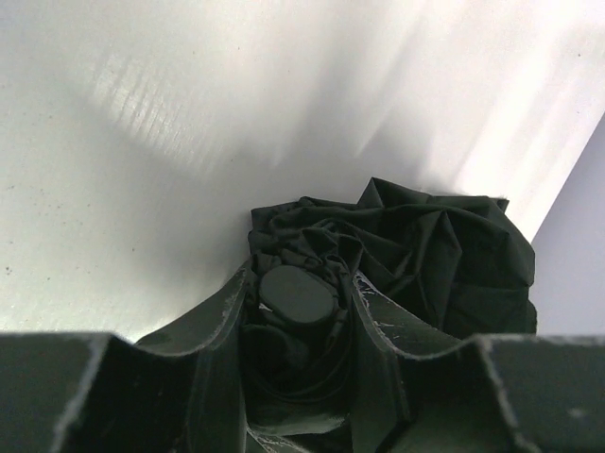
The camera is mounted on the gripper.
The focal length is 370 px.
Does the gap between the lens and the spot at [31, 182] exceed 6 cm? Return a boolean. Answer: true
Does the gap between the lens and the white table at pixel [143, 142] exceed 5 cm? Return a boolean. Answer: true
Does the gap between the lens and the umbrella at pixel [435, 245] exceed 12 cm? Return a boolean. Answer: true
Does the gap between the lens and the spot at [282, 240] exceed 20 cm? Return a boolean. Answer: false
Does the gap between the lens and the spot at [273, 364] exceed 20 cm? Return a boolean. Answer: false
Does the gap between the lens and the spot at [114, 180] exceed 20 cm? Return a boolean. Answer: false
